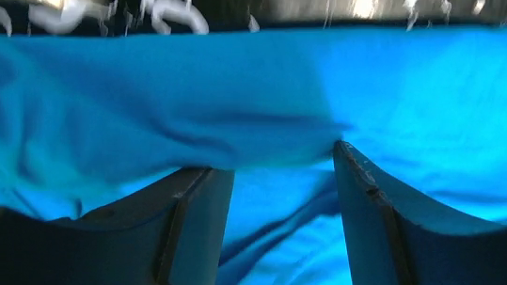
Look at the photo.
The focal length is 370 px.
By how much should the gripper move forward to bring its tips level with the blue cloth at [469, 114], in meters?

Close to 0.028 meters.

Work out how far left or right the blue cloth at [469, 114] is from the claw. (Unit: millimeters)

89 millimeters to the right, approximately.

